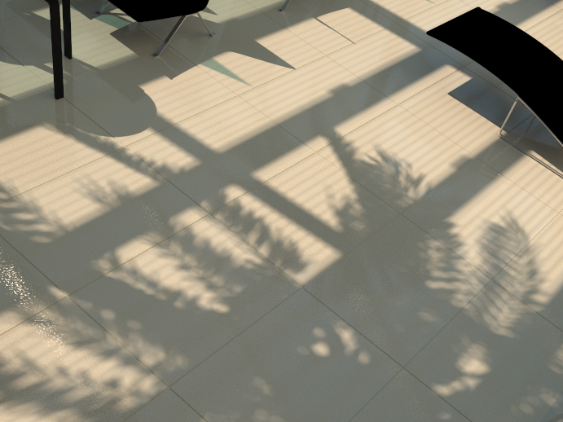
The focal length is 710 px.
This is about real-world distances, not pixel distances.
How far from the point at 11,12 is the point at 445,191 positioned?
3660mm

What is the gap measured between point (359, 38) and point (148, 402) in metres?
4.40

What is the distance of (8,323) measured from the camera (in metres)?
3.87

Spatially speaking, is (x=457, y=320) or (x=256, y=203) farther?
(x=256, y=203)

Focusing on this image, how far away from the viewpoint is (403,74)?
664cm

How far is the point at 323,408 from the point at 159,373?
92 centimetres

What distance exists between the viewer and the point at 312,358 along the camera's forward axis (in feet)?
13.4

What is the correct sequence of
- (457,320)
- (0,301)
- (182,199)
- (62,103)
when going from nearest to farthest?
(0,301) < (457,320) < (182,199) < (62,103)

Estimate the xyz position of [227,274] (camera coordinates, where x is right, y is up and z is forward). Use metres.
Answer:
(-0.33, -0.39, 4.44)

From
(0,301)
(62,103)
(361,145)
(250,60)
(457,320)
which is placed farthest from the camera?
(250,60)

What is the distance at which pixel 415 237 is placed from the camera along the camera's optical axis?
16.6ft

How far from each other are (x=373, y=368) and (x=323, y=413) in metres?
0.47

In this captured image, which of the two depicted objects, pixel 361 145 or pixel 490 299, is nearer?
pixel 490 299

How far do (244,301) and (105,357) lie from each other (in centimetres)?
90

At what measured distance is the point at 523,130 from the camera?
639 centimetres

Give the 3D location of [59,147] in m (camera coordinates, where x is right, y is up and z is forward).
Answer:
(-1.47, 0.40, 4.98)

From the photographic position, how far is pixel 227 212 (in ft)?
15.9

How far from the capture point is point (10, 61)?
18.2 feet

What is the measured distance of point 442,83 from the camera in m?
6.67

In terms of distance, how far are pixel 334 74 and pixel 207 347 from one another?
126 inches

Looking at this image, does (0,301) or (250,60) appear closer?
(0,301)

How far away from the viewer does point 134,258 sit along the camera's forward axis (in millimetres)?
4385

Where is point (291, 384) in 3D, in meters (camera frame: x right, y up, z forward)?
(0.05, -0.97, 3.92)
